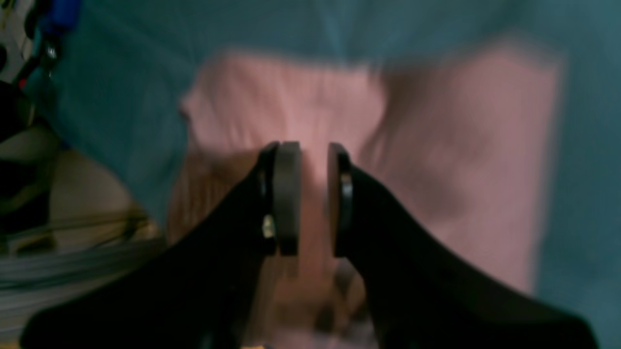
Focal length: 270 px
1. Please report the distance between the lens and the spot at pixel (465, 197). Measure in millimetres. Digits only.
137
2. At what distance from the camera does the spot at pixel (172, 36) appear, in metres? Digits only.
0.289
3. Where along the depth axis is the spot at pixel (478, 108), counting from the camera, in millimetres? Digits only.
146
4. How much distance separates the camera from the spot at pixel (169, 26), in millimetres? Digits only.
293
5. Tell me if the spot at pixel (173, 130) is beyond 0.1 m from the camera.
Yep
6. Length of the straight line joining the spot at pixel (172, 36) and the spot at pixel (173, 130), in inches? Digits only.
4.3
